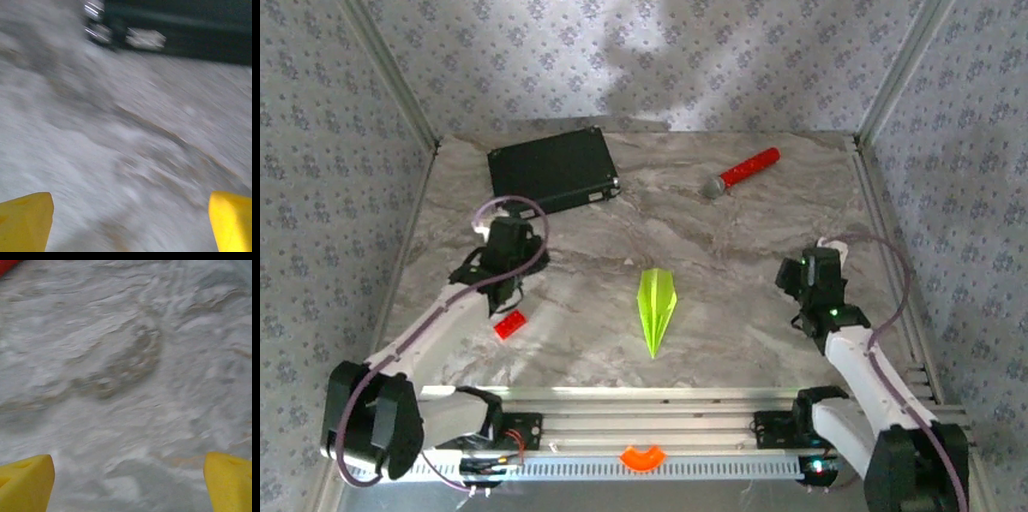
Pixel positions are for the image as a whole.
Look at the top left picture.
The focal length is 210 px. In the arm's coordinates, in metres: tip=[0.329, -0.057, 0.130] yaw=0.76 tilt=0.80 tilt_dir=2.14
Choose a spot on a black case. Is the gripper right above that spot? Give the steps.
Black case: at (193, 26)
Spot straight below the gripper: (107, 200)
Error right in the image: about 0.077 m
Error up in the image: about 0.168 m
Image right, in the arm's axes = (cos(yaw), sin(yaw)) = (cos(0.76), sin(0.76)) = (0.725, 0.689)
Image up, in the arm's axes = (-sin(yaw), cos(yaw)) = (-0.689, 0.725)
Move = error right * image right + error up * image up = 0.077 * (0.725, 0.689) + 0.168 * (-0.689, 0.725) = (-0.060, 0.175) m
Target = tip + move = (0.329, -0.057) + (-0.060, 0.175) = (0.269, 0.118) m
Distance to move = sqrt((-0.060)^2 + 0.175^2) = 0.185 m
Lined up (within 0.02 m)? 0.185 >= 0.02, so no
